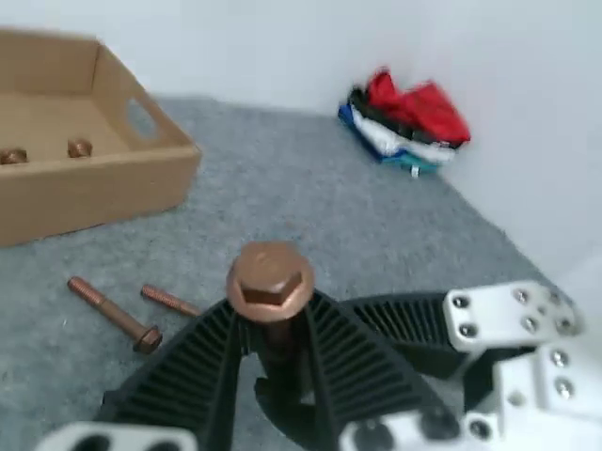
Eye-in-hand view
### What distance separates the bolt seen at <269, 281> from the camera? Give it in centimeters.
~9.7 centimeters

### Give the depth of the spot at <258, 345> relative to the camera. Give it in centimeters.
~12.0 centimeters

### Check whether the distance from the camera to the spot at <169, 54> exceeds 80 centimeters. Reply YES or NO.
NO

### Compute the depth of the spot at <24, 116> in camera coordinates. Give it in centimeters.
~38.8 centimeters

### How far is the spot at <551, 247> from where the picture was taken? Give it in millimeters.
~643 millimeters

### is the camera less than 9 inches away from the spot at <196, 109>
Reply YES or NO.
NO

